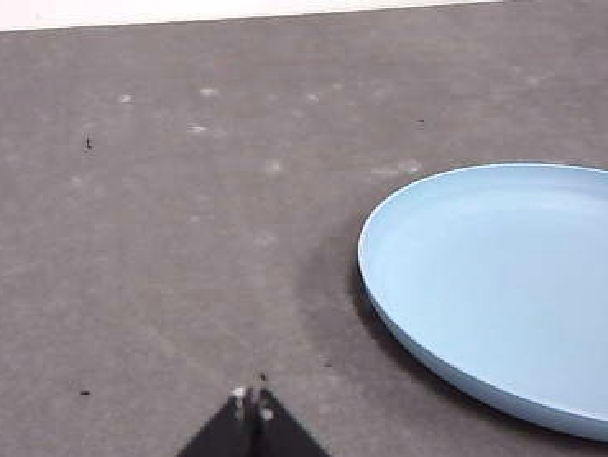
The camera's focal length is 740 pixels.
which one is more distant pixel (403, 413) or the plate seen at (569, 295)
The plate seen at (569, 295).
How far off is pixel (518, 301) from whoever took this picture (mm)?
353 millimeters.
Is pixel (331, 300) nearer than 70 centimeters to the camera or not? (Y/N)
Y.
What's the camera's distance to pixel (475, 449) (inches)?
11.0 inches.
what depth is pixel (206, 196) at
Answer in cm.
44.2 centimeters.
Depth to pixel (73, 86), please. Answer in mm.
591 millimeters.
